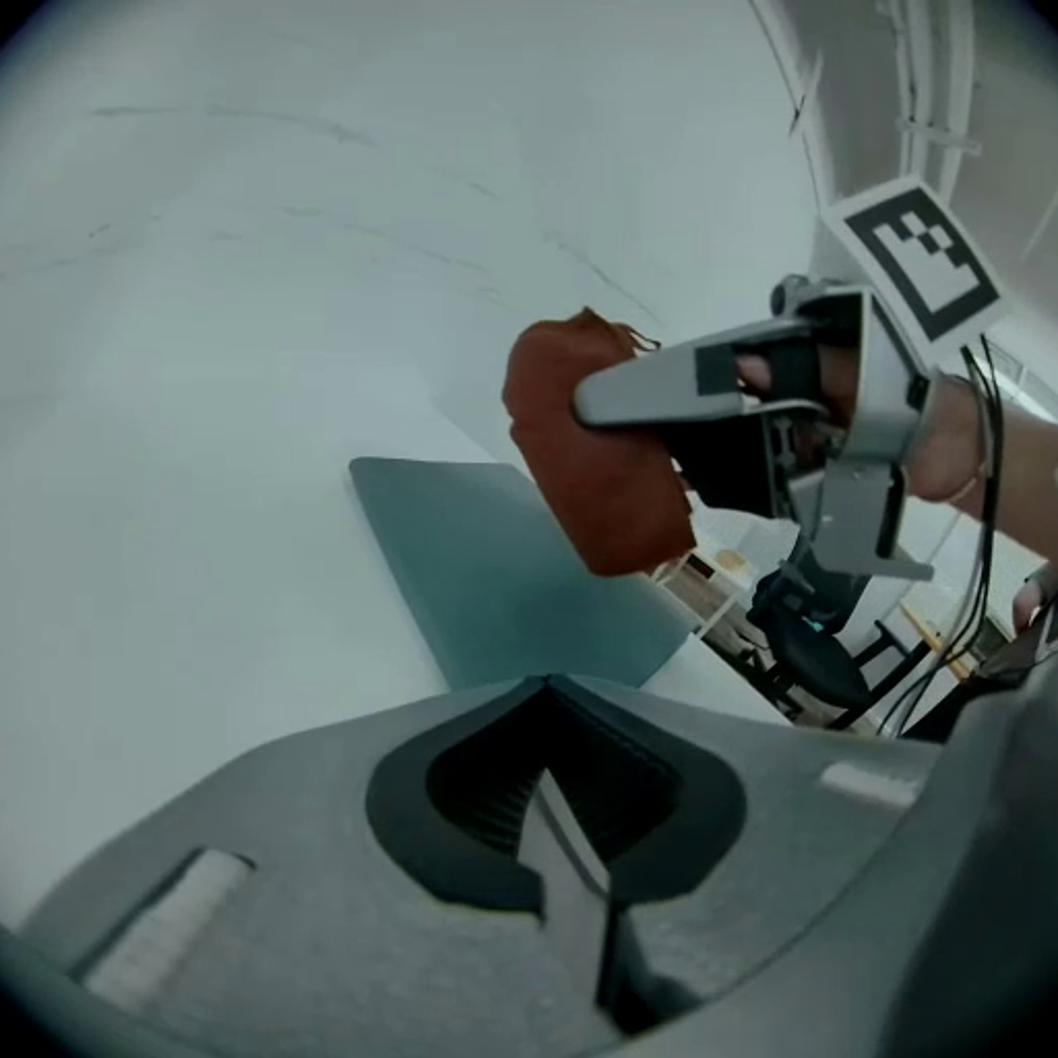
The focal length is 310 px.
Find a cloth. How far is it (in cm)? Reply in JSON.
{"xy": [612, 490], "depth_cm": 15.1}
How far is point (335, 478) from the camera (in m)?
0.192
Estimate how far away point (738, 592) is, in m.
1.354
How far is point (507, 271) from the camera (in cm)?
38.9
